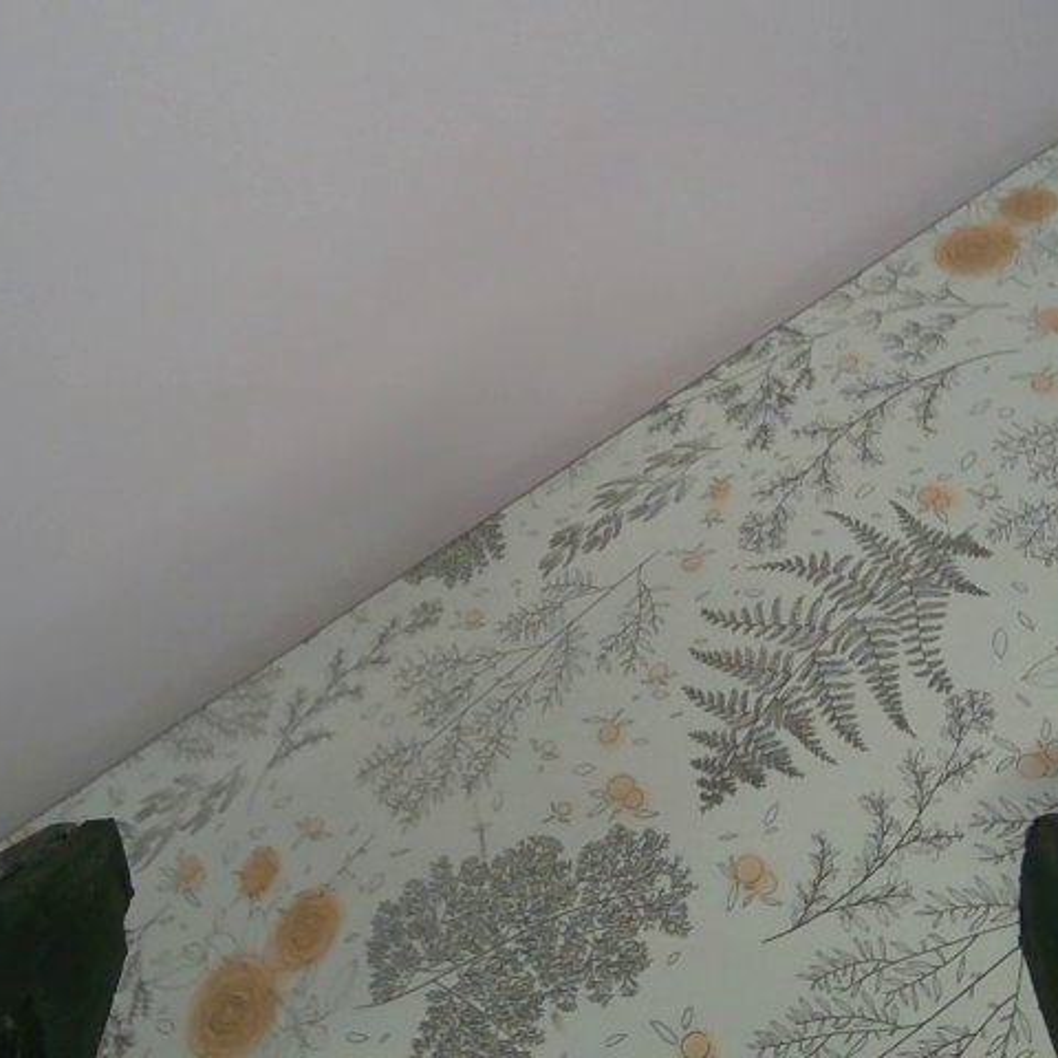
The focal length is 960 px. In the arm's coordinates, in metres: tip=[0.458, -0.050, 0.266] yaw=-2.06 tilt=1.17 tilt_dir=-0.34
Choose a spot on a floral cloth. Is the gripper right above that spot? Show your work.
Floral cloth: at (1037, 538)
Going straight down, the gripper lands: below the image
Error right in the image ≈ 0.113 m
Error up in the image ≈ 0.211 m
Image right, in the arm's axes = (cos(yaw), sin(yaw)) = (cos(-2.06), sin(-2.06)) = (-0.470, -0.883)
Image up, in the arm's axes = (-sin(yaw), cos(yaw)) = (0.883, -0.470)
Move = error right × image right + error up × image up = 0.113 × (-0.470, -0.883) + 0.211 × (0.883, -0.470) = (0.133, -0.199) m
Target = tip + move = (0.458, -0.050) + (0.133, -0.199) = (0.591, -0.249) m
Distance to move = √(0.133² + (-0.199)²) = 0.239 m
Lined up (within 0.02 m)? 0.239 ≥ 0.02, so no
